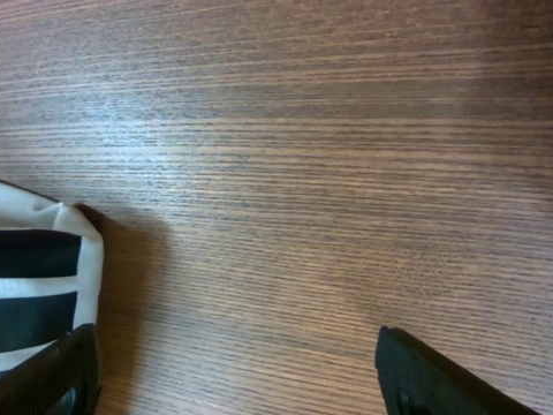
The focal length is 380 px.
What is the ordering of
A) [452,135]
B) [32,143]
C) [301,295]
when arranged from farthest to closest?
[32,143], [301,295], [452,135]

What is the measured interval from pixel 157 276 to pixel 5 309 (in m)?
0.07

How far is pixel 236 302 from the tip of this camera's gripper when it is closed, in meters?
0.08

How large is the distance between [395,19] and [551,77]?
5.6cm

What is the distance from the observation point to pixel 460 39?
0.14m

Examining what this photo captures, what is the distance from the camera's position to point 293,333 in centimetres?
16.7

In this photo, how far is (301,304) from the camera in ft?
0.54

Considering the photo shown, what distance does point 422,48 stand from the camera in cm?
14.1

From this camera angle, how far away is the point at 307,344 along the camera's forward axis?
0.17 meters

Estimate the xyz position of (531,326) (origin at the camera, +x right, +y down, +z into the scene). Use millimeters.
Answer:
(93, 44, 144)

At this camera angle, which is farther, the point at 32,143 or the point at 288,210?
the point at 32,143

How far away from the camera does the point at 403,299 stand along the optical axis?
0.504ft

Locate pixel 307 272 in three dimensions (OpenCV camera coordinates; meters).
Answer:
(0.013, 0.028, 0.162)

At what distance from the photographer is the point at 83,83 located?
0.587 ft

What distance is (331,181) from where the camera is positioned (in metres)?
0.15

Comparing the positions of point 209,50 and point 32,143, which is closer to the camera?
point 209,50

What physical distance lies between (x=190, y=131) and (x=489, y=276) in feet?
0.44

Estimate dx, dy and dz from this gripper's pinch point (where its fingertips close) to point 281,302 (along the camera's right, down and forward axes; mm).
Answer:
(10, 8, 72)

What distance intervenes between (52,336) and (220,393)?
82 millimetres

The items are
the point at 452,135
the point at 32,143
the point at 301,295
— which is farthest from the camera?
the point at 32,143

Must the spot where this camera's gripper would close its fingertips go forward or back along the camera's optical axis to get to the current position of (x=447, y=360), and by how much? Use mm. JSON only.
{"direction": "back", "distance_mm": 19}

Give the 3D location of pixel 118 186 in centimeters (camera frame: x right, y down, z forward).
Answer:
(-7.9, -1.1, 18.1)

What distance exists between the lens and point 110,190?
18.3cm

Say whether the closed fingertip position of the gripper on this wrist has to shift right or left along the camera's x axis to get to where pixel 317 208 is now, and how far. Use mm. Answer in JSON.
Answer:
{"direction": "right", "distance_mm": 25}

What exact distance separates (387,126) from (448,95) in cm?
2.3

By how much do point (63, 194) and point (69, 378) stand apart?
14.2cm

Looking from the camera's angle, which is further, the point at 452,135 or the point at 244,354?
the point at 244,354
